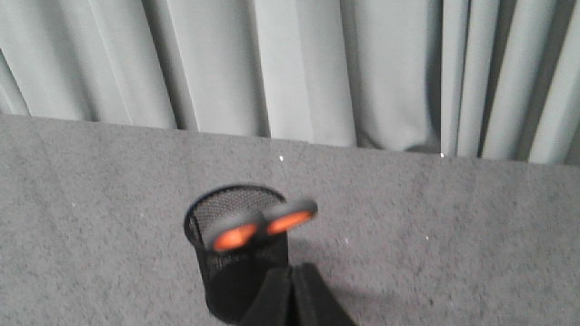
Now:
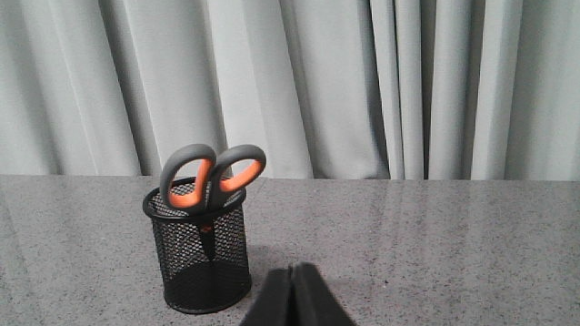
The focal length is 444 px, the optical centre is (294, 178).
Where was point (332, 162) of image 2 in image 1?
[377, 126]
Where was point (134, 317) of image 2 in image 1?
[177, 323]
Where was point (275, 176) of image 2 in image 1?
[316, 141]
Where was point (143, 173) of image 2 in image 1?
[178, 125]
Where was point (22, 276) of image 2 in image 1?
[67, 259]
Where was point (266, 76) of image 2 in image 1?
[312, 38]
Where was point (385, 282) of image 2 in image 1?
[430, 302]
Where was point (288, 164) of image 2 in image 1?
[331, 130]
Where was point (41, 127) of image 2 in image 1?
[71, 72]
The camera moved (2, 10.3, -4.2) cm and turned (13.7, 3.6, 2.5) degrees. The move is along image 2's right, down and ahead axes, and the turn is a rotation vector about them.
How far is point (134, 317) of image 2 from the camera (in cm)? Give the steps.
Same point in image 1: (177, 323)
Lens distortion: small
With the camera's turn undone = (177, 323) rotated by (-13.7, -3.6, -2.5) degrees = (140, 464)
Parallax in y = 464 − 317 = 147 px
Pixels from centre = 464 − 178 = 286 px
Depth = (focal length × move down − pixels from centre × move ahead) ÷ parallax = (444 × 10.3 − 286 × (-4.2)) ÷ 147 = (4573.2 − (-1201.2)) ÷ 147 = 5774.4 ÷ 147 = 39.3 cm
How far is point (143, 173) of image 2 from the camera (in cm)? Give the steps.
Same point in image 1: (178, 125)
Lens distortion: small
With the camera's turn undone = (178, 125) rotated by (-13.7, -3.6, -2.5) degrees = (147, 238)
Parallax in y = 238 − 173 = 65 px
Pixels from centre = 238 − 178 = 60 px
Depth = (focal length × move down − pixels from centre × move ahead) ÷ parallax = (444 × 10.3 − 60 × (-4.2)) ÷ 65 = (4573.2 − (-252)) ÷ 65 = 4825.2 ÷ 65 = 74.2 cm
